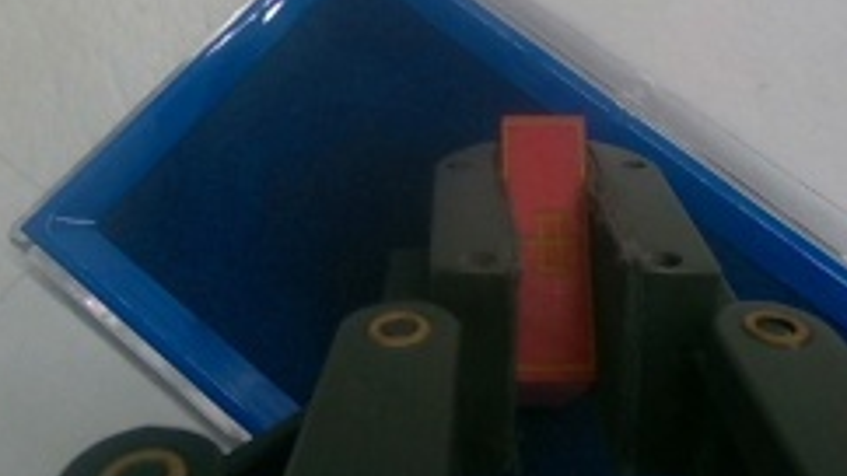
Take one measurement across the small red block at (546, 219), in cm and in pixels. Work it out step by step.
Physical size ~ 3.8 cm
Edges: (544, 116), (551, 396)
Apparent size = sqrt((551 - 544)**2 + (396 - 116)**2) = 280 px
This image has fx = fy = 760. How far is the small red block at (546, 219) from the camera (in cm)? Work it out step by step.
Distance from the camera = focal length * physical size / apparent size = 760 * 3.8 / 280 = 10.3 cm
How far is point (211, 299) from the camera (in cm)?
12.4
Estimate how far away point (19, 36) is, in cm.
15.4
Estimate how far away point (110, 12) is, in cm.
15.7
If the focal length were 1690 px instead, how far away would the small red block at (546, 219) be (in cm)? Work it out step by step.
Distance from the camera = focal length * physical size / apparent size = 1690 * 3.8 / 280 = 22.9 cm
